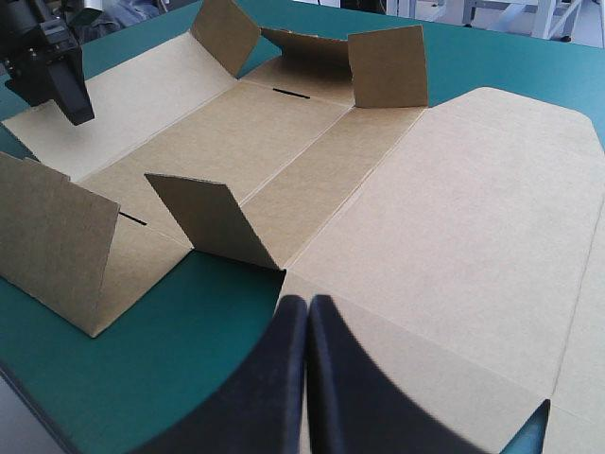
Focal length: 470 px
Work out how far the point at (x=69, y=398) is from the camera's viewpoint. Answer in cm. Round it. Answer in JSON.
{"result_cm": 30}
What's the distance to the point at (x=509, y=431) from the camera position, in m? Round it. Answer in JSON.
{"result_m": 0.27}
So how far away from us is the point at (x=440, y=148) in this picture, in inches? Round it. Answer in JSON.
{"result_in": 19}
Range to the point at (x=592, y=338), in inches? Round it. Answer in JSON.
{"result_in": 12}
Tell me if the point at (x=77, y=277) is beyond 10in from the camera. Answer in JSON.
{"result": true}
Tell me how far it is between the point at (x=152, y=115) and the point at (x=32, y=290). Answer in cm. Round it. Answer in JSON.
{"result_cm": 26}
